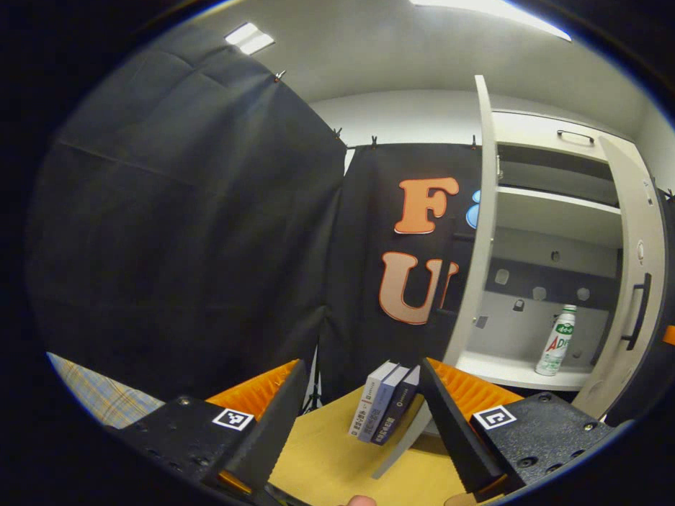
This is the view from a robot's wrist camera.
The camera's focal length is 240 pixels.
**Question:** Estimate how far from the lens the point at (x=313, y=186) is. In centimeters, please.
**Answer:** 99.0

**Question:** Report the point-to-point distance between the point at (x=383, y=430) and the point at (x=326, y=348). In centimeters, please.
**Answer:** 59.3

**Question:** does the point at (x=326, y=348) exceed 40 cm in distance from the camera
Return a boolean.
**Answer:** true

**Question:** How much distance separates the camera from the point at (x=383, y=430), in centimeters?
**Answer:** 45.5

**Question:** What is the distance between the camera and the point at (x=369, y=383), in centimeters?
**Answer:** 50.0

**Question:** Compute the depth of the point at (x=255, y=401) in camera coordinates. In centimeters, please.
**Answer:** 8.8

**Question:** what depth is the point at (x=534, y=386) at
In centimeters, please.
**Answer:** 25.6

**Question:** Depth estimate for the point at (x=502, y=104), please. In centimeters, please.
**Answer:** 111.8

